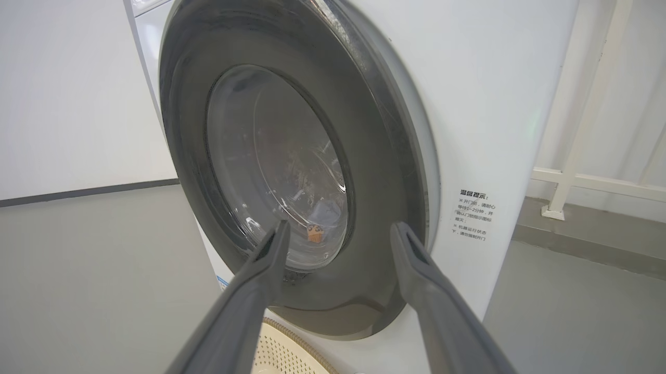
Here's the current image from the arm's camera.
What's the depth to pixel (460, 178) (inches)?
The estimated depth of pixel (460, 178) from the camera is 8.6 inches.
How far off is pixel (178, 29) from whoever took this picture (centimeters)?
Looking through the camera, pixel (178, 29) is about 30.0 centimeters away.
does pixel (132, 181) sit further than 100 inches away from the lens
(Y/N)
N
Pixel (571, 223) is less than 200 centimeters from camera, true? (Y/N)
Y
